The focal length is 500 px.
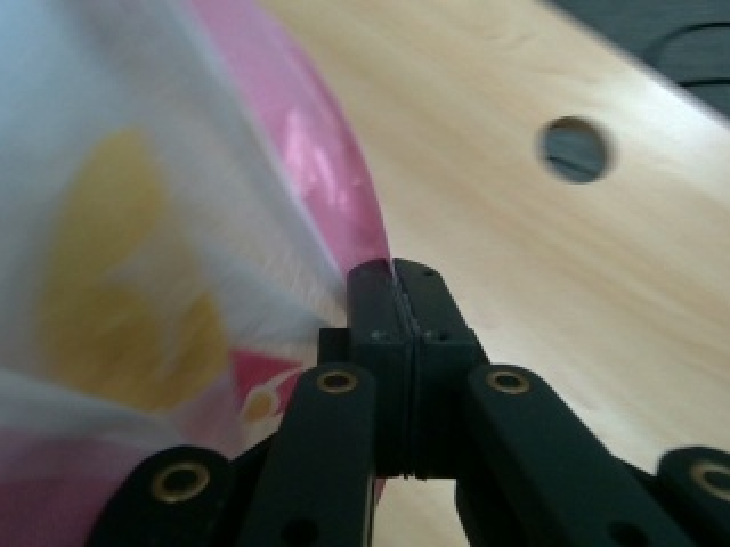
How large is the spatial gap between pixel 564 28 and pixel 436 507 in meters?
0.331

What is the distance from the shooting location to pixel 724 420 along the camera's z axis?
29.2 centimetres

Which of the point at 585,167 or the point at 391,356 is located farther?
the point at 585,167

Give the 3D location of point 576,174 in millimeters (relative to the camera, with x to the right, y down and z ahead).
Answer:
(137, -65, 329)

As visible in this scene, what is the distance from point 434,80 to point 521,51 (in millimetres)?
68

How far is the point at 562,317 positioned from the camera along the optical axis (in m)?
0.301

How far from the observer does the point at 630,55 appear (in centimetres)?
113.6

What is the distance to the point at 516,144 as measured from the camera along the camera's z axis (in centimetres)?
33.0

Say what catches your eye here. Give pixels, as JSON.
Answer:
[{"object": "bag", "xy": [92, 229]}]

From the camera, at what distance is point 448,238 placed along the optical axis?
30.9cm

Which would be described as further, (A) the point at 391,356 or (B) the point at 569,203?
(B) the point at 569,203

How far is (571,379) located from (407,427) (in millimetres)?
240

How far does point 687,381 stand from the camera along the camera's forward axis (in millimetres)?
296

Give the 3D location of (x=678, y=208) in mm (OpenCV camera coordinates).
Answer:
(202, -42, 326)

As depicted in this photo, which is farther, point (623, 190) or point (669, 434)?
point (623, 190)

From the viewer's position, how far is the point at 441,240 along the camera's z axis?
0.308 meters

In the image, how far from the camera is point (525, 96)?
340 millimetres

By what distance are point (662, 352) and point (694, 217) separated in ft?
0.307
